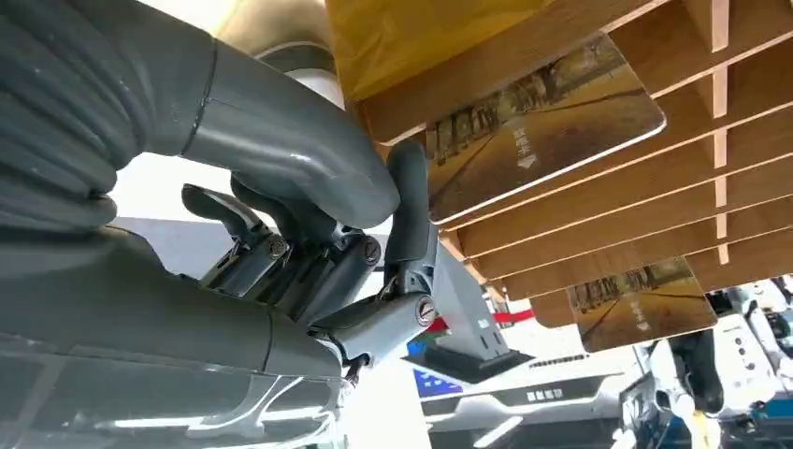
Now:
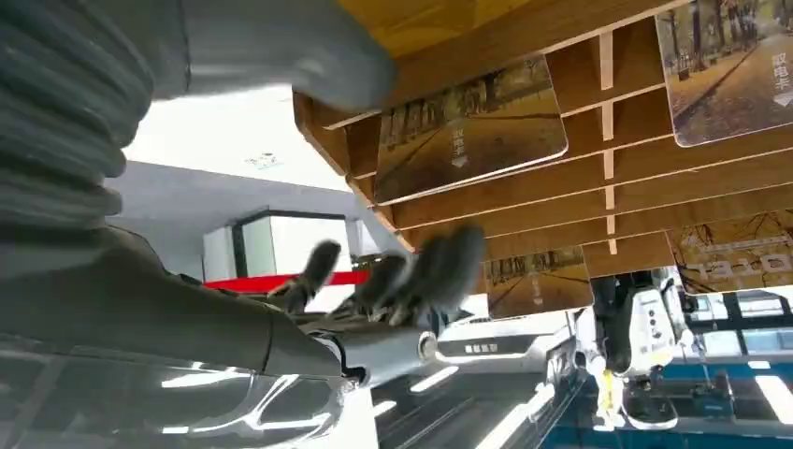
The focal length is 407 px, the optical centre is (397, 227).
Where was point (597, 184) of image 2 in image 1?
[703, 176]
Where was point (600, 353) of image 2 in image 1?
[685, 391]
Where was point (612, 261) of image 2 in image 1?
[726, 271]
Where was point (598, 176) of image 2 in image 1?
[704, 166]
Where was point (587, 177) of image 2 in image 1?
[690, 169]
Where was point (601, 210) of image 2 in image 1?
[709, 210]
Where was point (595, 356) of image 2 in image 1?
[680, 395]
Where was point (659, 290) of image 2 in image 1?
[742, 314]
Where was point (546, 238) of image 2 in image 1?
[637, 253]
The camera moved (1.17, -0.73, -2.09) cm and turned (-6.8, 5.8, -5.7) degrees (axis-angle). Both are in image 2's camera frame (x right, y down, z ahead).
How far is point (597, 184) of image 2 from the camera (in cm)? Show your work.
In image 1: (703, 176)
Lens distortion: small
With the camera's turn undone = (703, 176) rotated by (6.8, -5.8, 5.7) degrees = (653, 159)
Parallax in x = 653 - 597 = 56 px
Pixels from centre = 653 - 397 = 256 px
Depth = (focal length × move right - pixels from centre × move ahead) / parallax = (407 × 1.17 - 256 × (-2.09)) / 56 = (476.19 - (-535.04)) / 56 = 1011.23 / 56 = 18.1 cm
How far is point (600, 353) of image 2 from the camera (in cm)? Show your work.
In image 1: (685, 391)
Lens distortion: small
With the camera's turn undone = (685, 391) rotated by (6.8, -5.8, 5.7) degrees = (604, 352)
Parallax in x = 604 - 600 = 4 px, too small to triangulate
Depth by eye ≈ 185.8 cm
